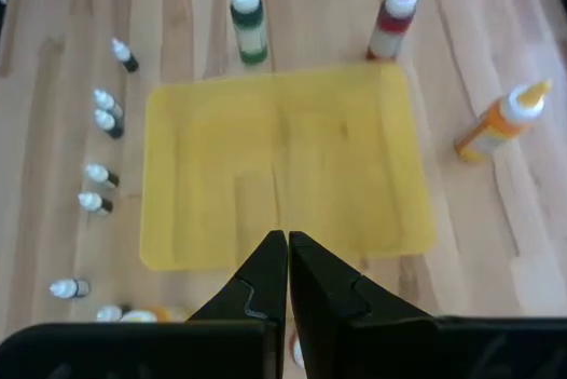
Relative to my fingers, the pinkish red bottle @ (393,24) is on my right.
To grasp the orange bottle @ (515,109), the jaws have to slide right.
Pointing the TCP at the orange bottle @ (515,109) means moving it in the image up.
The depth of the orange bottle @ (515,109) is 28.6 cm.
The distance from the camera to the pinkish red bottle @ (393,24) is 35.1 cm.
